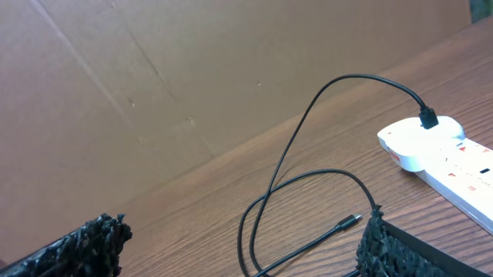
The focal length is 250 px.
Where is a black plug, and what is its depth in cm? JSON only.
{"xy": [428, 118], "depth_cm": 26.9}
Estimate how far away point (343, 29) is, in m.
0.55
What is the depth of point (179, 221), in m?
0.50
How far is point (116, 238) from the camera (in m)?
0.09
